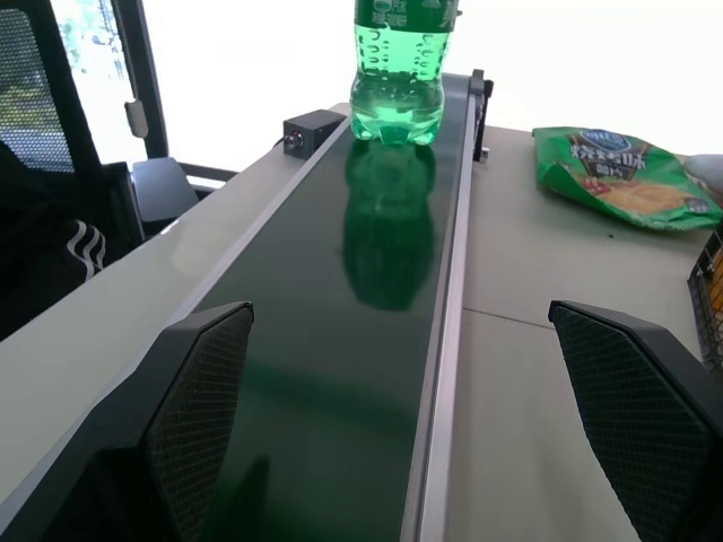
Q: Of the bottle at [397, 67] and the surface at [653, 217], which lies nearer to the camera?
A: the bottle at [397, 67]
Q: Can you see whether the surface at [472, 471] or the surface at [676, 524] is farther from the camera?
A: the surface at [472, 471]
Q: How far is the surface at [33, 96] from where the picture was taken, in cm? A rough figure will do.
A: around 70 centimeters
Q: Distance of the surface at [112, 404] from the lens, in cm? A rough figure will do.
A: around 6 centimeters
